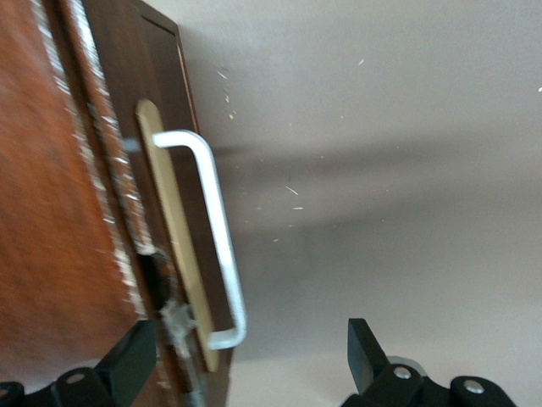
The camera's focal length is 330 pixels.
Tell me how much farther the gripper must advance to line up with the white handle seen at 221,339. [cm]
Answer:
7.0 centimeters from the fingertips.
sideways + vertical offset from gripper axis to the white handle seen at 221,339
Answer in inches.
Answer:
It's 1.1 inches left and 1.6 inches down.
